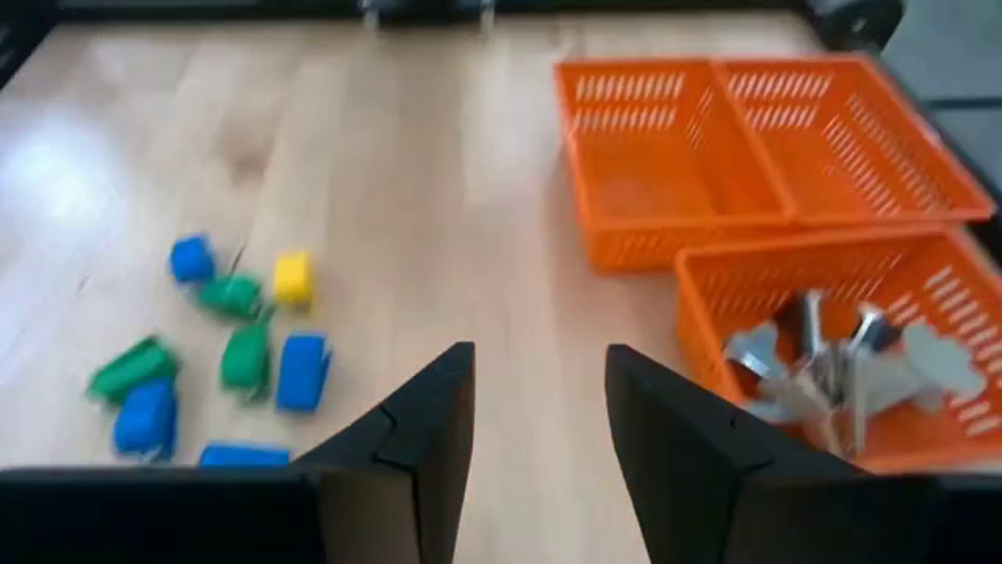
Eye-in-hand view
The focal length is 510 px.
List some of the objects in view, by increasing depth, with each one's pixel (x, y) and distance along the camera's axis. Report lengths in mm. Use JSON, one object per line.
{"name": "blue block", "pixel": [215, 455], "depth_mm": 225}
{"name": "blue block", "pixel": [146, 422], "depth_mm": 232}
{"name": "green block", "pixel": [246, 359], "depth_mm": 250}
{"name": "blue block", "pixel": [304, 361], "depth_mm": 253}
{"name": "green block", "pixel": [149, 359], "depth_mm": 257}
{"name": "orange plastic basket", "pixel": [930, 274], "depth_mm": 267}
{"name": "green block", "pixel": [240, 296], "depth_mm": 272}
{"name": "yellow block", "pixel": [293, 284], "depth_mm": 277}
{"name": "blue block", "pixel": [191, 259], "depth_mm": 287}
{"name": "orange plastic basket", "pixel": [846, 146], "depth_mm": 362}
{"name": "orange plastic basket", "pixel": [661, 159], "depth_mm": 371}

